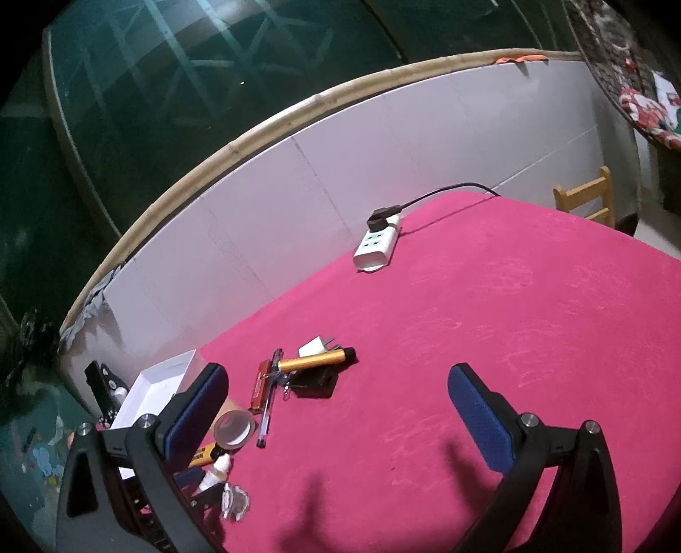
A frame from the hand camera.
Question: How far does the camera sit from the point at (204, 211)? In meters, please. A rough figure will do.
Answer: Looks like 0.41 meters.

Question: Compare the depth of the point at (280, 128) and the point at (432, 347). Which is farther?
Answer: The point at (280, 128) lies farther out.

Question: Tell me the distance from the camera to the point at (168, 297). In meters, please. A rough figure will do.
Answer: It's roughly 0.45 meters from the lens.

